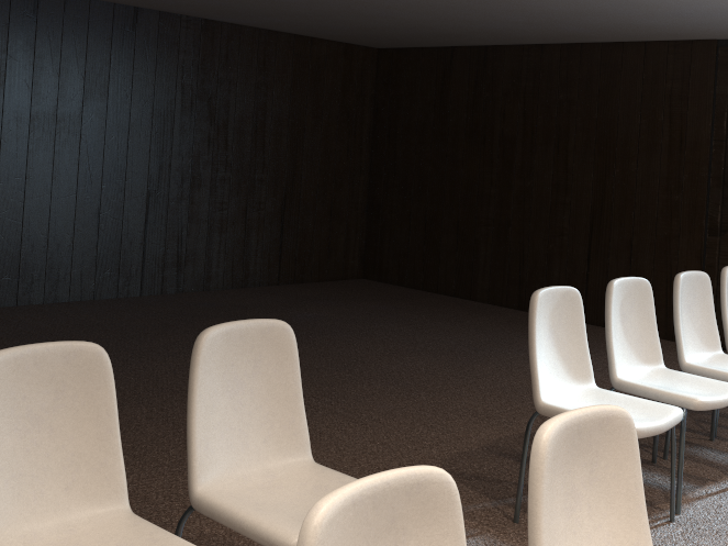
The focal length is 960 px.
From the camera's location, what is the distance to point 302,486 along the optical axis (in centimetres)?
287

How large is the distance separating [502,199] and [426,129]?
120cm

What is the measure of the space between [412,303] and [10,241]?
3446mm

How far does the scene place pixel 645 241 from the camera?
312 inches

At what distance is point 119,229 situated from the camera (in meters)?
8.30

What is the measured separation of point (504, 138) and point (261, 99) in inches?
91.9

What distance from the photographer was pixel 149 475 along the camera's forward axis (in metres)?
4.25

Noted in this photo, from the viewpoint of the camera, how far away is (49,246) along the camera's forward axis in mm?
7912

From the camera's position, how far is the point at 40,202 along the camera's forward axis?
7.80m

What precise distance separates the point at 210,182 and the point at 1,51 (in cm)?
219

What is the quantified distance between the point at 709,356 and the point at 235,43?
5.52 m

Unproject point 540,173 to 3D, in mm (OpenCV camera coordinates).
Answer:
(1606, -901, 8634)

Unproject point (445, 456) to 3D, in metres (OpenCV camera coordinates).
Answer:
(0.39, 0.85, 4.66)

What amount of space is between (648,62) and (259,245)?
158 inches

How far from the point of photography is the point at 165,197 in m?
8.56

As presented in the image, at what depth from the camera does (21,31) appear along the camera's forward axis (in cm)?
745

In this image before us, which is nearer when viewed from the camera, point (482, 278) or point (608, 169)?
point (608, 169)

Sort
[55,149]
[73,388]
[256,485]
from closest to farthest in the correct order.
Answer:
[73,388] → [256,485] → [55,149]

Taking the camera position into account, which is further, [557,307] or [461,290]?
[461,290]

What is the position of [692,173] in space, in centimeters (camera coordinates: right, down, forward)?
(265, -79, 757)

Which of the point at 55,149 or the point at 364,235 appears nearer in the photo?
the point at 55,149

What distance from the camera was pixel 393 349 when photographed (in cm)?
693

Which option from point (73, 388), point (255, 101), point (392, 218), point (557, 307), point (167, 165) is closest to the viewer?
point (73, 388)
